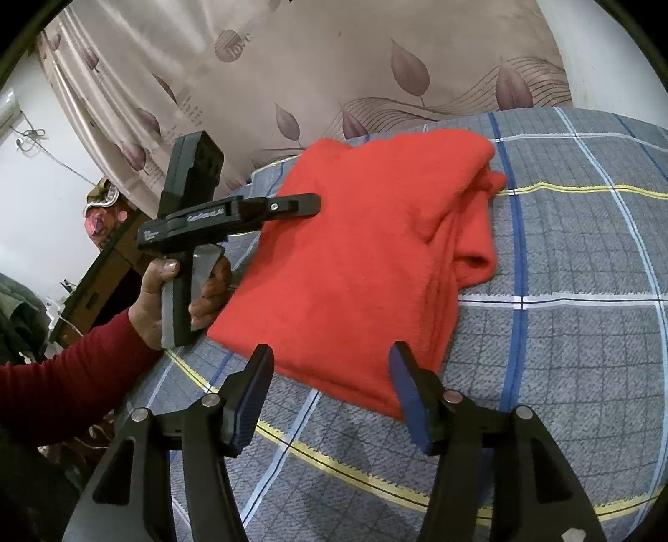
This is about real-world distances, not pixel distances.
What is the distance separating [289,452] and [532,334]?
0.477ft

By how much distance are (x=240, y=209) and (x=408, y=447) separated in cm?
17.9

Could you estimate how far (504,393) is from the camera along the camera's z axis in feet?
0.30

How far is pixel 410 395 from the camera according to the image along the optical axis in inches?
3.20

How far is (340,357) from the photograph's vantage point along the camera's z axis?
0.13 meters

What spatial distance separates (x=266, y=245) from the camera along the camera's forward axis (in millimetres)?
226

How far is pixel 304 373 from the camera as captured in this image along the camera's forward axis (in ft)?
0.46

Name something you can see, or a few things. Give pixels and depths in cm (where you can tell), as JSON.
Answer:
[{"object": "red fleece garment", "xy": [367, 250]}, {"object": "beige leaf-patterned curtain", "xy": [334, 62], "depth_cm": 29.2}, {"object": "grey plaid blanket", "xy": [584, 355]}]

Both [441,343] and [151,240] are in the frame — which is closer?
[441,343]

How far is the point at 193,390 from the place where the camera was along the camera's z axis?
0.20 m

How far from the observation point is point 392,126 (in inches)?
14.18

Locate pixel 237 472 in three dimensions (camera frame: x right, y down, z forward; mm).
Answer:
(-62, 123, 124)

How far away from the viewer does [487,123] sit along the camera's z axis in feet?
0.78

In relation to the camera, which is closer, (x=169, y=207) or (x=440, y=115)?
(x=169, y=207)

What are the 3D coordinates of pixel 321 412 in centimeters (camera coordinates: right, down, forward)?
(-0.7, 7.4, 13.3)

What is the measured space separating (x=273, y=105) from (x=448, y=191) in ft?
1.50

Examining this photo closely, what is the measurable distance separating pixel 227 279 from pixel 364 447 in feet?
0.65

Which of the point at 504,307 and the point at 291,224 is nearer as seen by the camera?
the point at 504,307
